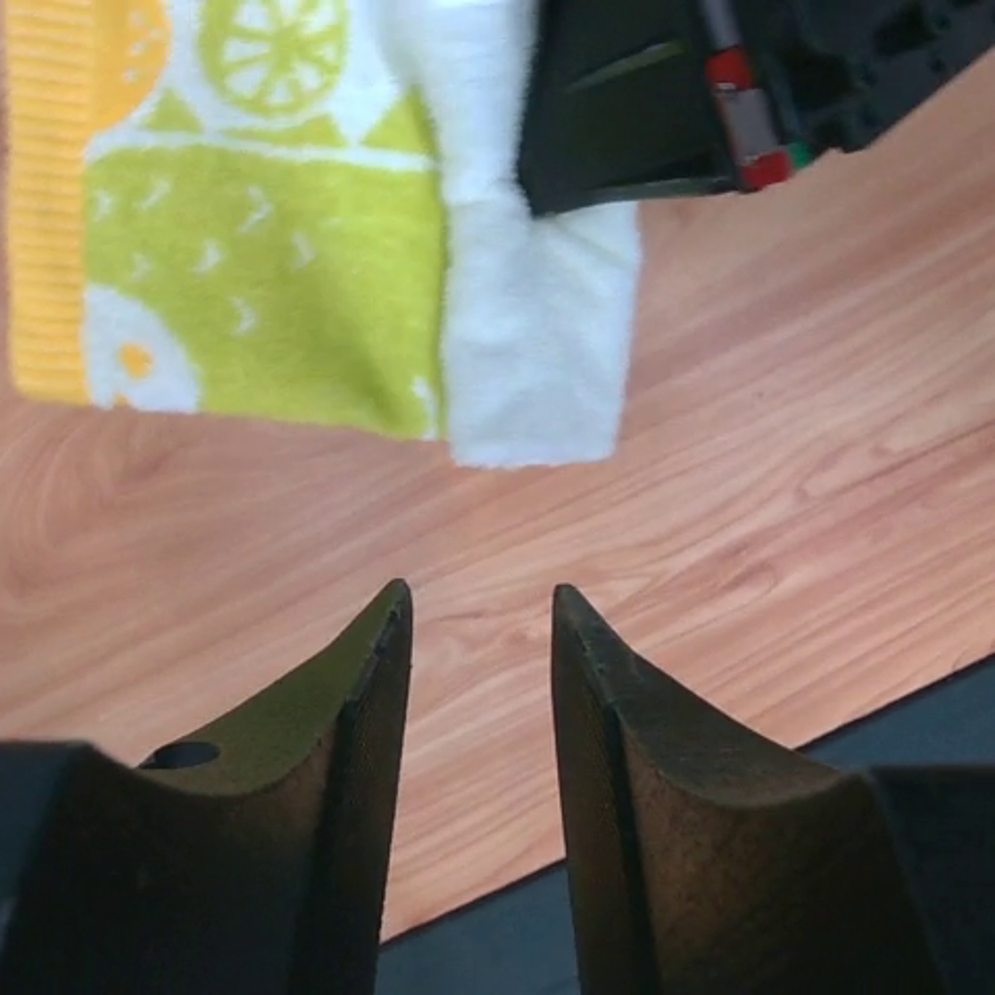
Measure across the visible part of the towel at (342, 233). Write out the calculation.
Physical span ~ 16.3 cm
Edges: (9, 233), (637, 233)
Apparent span = 637 - 9 = 628 px
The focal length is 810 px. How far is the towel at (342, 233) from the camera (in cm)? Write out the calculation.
Depth = focal length * physical span / apparent span = 810 * 16.3 / 628 = 21.0 cm
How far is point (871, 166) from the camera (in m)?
0.210
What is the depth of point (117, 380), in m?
0.215
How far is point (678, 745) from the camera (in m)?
0.079
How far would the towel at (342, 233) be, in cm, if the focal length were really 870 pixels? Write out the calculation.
Depth = focal length * physical span / apparent span = 870 * 16.3 / 628 = 22.6 cm
